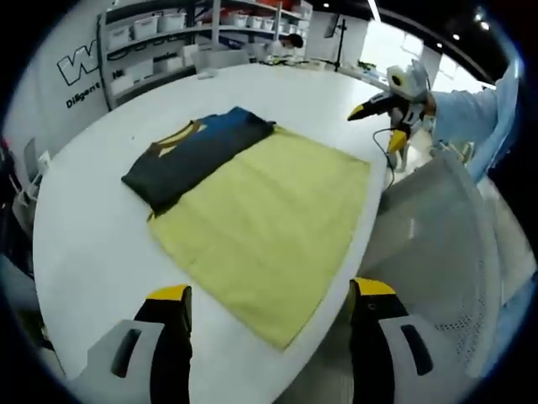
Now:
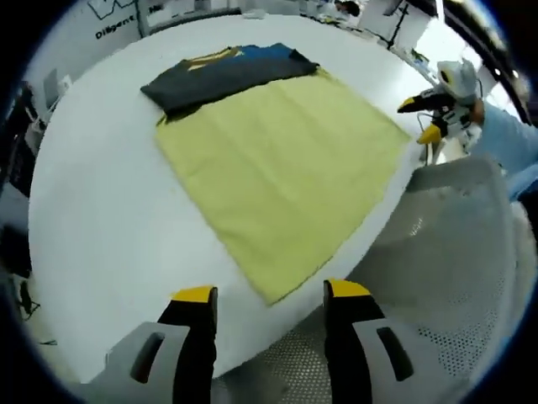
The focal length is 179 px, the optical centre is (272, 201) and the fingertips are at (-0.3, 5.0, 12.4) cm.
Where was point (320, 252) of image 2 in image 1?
[310, 299]
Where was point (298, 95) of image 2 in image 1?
[263, 163]
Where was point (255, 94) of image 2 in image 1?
[225, 172]
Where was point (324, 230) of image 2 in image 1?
[309, 281]
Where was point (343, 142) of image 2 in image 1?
[309, 199]
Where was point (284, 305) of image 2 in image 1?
[293, 348]
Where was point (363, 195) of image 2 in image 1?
[336, 241]
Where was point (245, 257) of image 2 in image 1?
[253, 319]
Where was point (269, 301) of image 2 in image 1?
[280, 348]
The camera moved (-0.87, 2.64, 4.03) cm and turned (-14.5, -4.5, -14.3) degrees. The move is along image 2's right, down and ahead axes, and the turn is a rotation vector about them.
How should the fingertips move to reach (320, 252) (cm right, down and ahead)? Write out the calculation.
Same point in image 1: (310, 299)
Lens distortion: large, but it mostly cancels out here
Without the rotation = (310, 299) rotated by (14.5, 4.5, 14.3) degrees = (302, 255)
Shift in x = 302 − 320 = -18 px
Pixels from centre = 302 − 272 = 30 px
Depth = (focal length × move right − pixels from centre × move ahead) / shift = (179 × (-0.87) − 30 × 4.03) / (-18) = (-155.73 − 120.9) / (-18) = -276.63 / (-18) = 15.4 cm
Right of the camera ≈ 4.4 cm
Down from the camera ≈ 4.6 cm
Offset = (right, down, depth) − fingertips = (4.4, 4.6, 15.4) − (-0.3, 5.0, 12.4) = (4.7, -0.4, 3.0) cm
Between the fingers? no
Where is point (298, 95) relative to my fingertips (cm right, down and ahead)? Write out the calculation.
Same point in image 1: (263, 163)
Lens distortion: too large to triangulate
Estimated depth ≈ 24.3 cm
Right of the camera ≈ 4.1 cm
Down from the camera ≈ -16.6 cm
Offset = (right, down, depth) − fingertips = (4.1, -16.6, 24.3) − (-0.3, 5.0, 12.4) = (4.4, -21.6, 11.9) cm
Between the fingers? no
